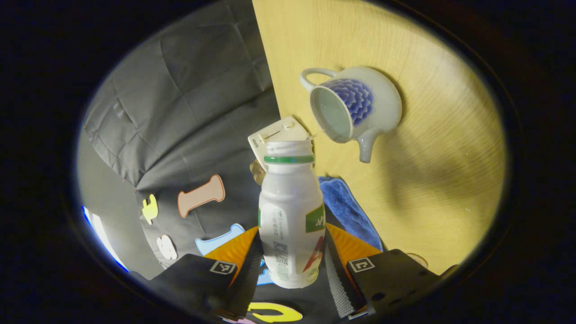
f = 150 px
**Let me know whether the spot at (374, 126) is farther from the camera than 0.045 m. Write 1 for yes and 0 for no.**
1

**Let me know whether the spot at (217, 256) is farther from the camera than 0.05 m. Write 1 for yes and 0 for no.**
1

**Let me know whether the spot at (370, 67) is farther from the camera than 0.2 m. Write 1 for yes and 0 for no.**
0

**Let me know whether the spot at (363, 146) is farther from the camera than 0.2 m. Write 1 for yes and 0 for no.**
0

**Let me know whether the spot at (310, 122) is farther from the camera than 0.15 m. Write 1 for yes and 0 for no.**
1

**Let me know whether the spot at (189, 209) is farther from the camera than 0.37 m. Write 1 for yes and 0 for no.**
1

